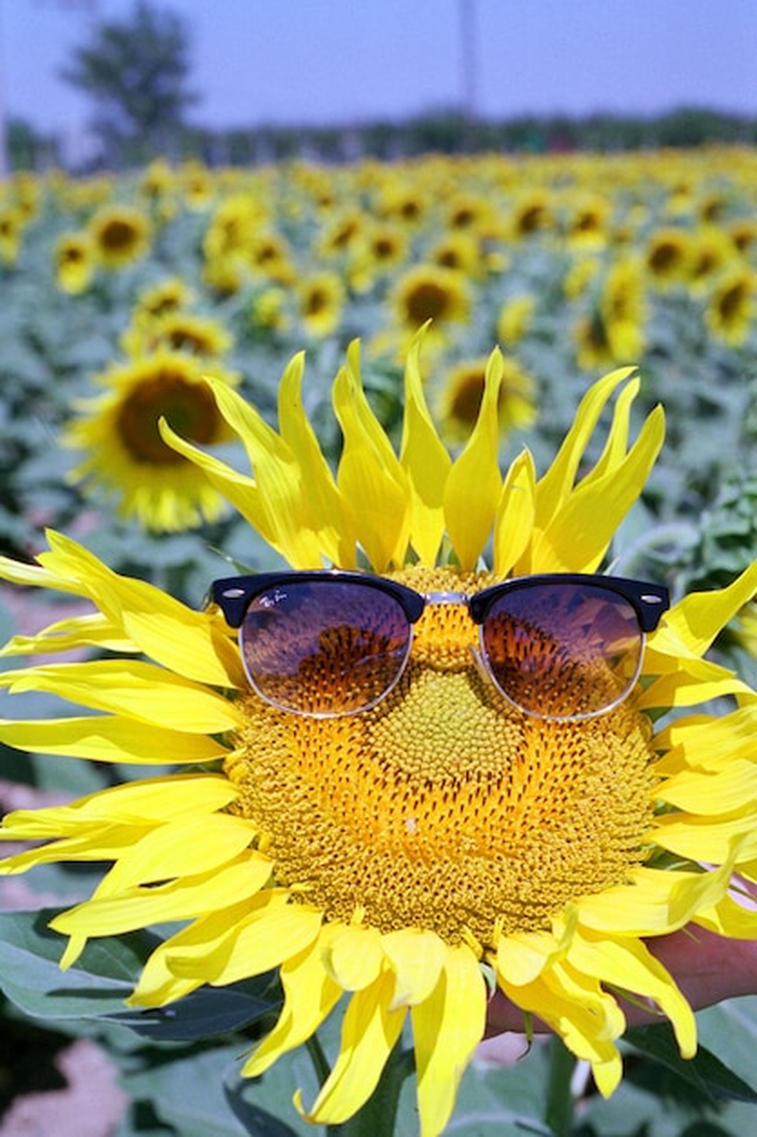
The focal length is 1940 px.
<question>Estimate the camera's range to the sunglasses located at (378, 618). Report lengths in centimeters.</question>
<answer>63.6 centimeters.</answer>
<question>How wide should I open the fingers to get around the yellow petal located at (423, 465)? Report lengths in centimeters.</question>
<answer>1.7 centimeters.</answer>
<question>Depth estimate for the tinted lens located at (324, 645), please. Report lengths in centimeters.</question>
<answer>64.5 centimeters.</answer>
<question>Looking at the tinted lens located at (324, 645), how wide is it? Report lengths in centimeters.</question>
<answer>5.5 centimeters.</answer>
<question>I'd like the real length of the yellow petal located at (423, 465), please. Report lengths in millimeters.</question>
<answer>79 millimeters.</answer>
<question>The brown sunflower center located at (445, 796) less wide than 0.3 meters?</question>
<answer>Yes.</answer>
